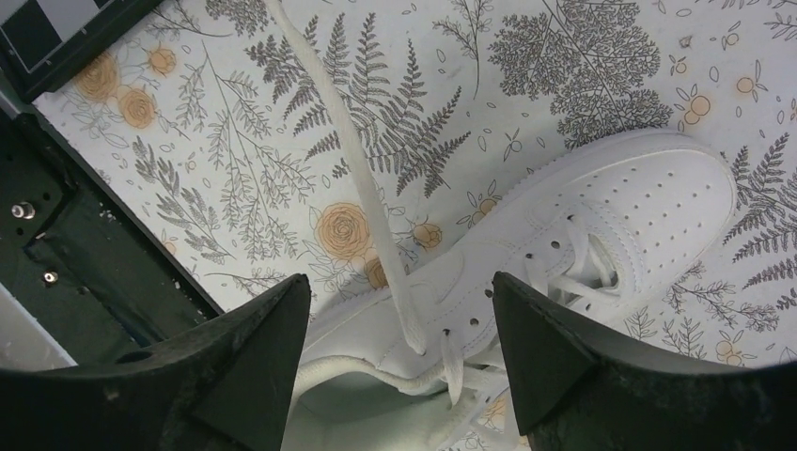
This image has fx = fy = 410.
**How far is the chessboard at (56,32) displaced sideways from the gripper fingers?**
23 cm to the left

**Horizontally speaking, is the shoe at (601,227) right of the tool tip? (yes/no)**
Yes

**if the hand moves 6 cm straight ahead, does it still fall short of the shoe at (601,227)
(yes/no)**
No

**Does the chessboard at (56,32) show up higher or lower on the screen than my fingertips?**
Higher

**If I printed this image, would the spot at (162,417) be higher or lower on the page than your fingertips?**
Lower

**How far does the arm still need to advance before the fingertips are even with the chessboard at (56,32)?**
19 cm

